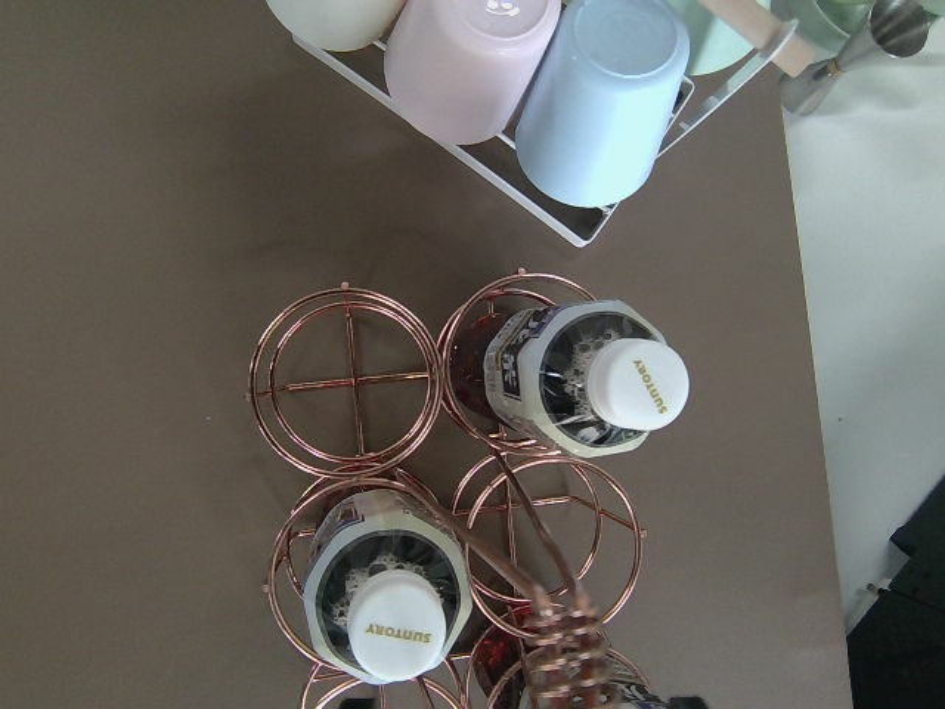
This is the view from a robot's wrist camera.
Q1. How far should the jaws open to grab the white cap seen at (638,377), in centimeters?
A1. 3.3

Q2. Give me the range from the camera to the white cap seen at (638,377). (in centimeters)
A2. 22.5

